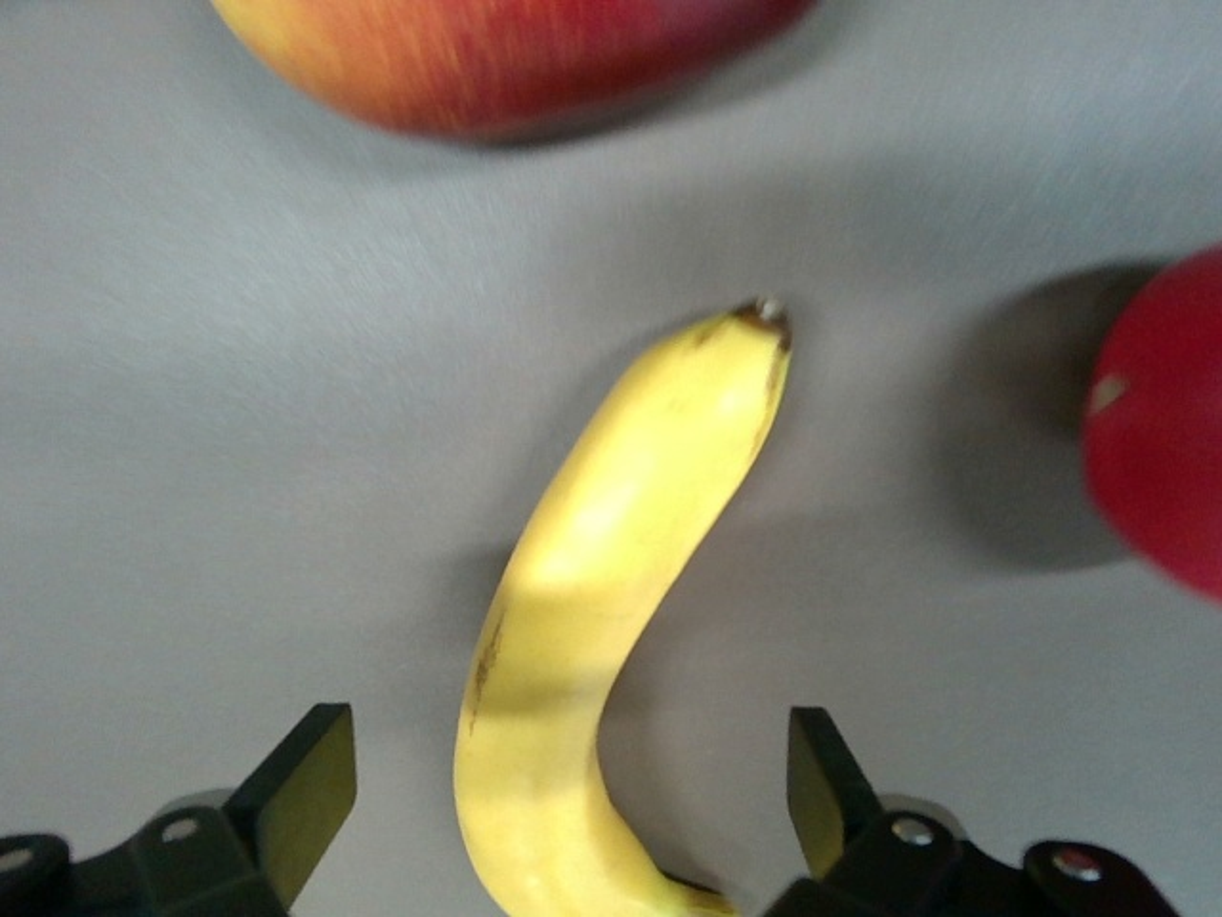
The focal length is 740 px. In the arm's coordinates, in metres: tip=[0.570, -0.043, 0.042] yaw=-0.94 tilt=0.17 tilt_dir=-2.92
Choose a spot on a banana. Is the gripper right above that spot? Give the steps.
Banana: pixel (594, 648)
Going straight down, the gripper lands at: (576, 717)
Error right in the picture ~ 0.005 m
Error up in the picture ~ 0.019 m
Picture right, in the arm's axes = (cos(yaw), sin(yaw)) = (cos(-0.94), sin(-0.94)) = (0.590, -0.808)
Picture up, in the arm's axes = (-sin(yaw), cos(yaw)) = (0.808, 0.590)
Move = error right * picture right + error up * picture up = 0.005 * (0.590, -0.808) + 0.019 * (0.808, 0.590) = (0.018, 0.007) m
Goal = tip + move = (0.570, -0.043) + (0.018, 0.007) = (0.588, -0.036) m
Length of the move = sqrt(0.018**2 + 0.007**2) = 0.019 m
Lined up (within 0.02 m)? 0.019 < 0.02, so yes
